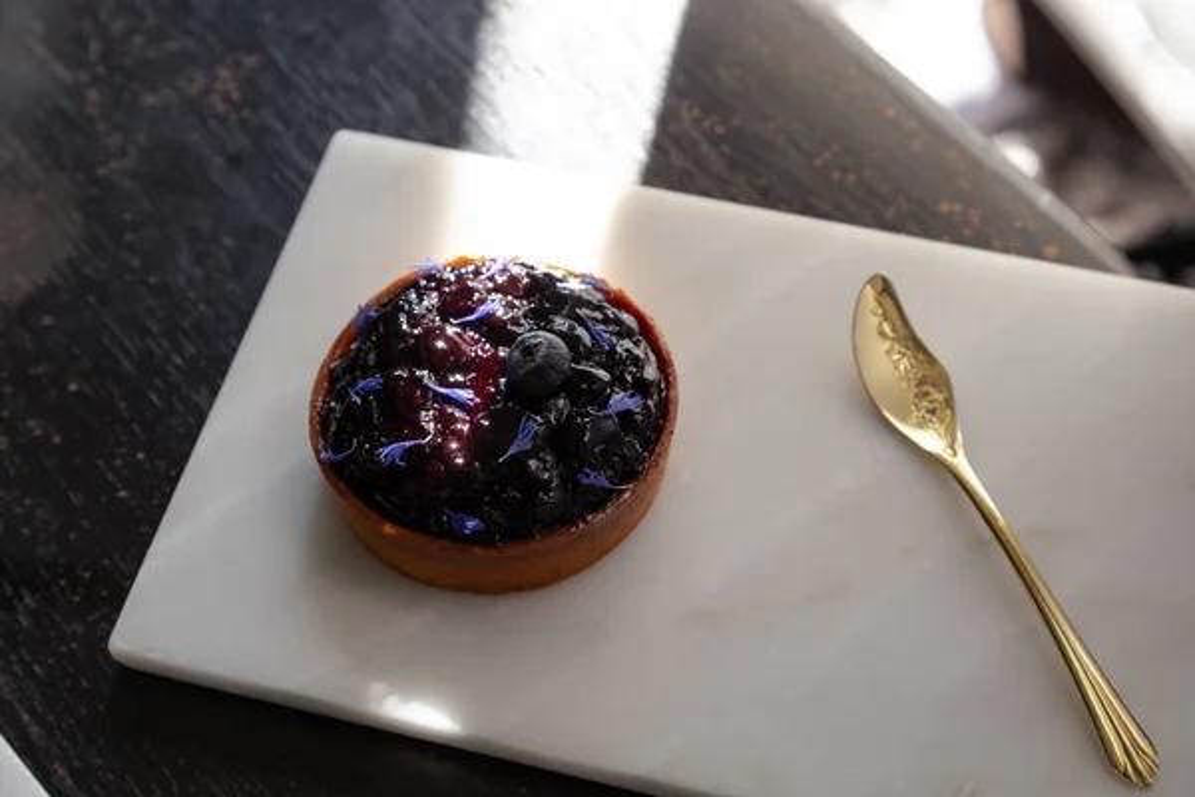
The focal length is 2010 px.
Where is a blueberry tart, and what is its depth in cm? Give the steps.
Location: (492, 421)
Endpoints: (313, 449), (676, 393)
Size in the image = sqrt((676 - 313)^2 + (449 - 393)^2) = 367 px
True size ≈ 8.0 cm
Distance = focal length * true size / size in the image = 2010 * 8.0 / 367 = 43.8 cm
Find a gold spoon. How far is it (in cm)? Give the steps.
Location: (939, 439)
Endpoints: (859, 295), (1150, 782)
Size in the image = sqrt((1150 - 859)^2 + (782 - 295)^2) = 567 px
True size ≈ 13.3 cm
Distance = focal length * true size / size in the image = 2010 * 13.3 / 567 = 47.1 cm
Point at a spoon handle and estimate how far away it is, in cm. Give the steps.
Location: (1072, 648)
Endpoints: (956, 457), (1148, 784)
Size in the image = sqrt((1148 - 956)^2 + (784 - 457)^2) = 379 px
True size ≈ 8.0 cm
Distance = focal length * true size / size in the image = 2010 * 8.0 / 379 = 42.4 cm
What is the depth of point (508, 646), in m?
0.45
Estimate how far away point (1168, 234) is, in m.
0.59
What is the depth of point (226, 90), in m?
0.55
